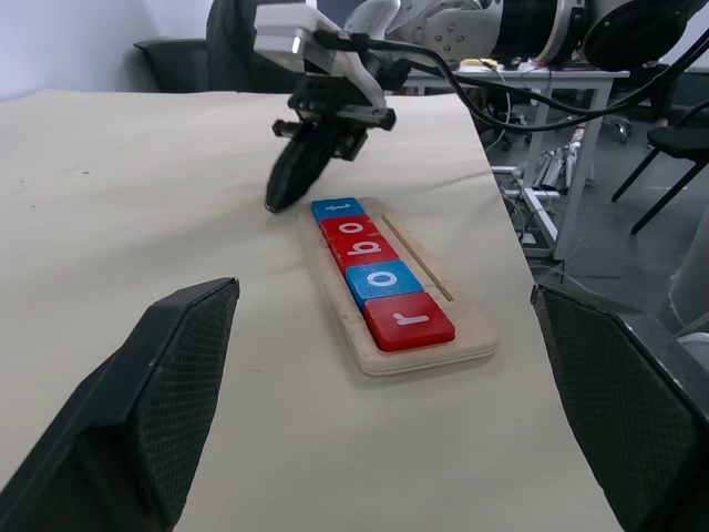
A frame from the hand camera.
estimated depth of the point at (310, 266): 25.9cm
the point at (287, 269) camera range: 25.5cm
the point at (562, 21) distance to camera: 31.1cm
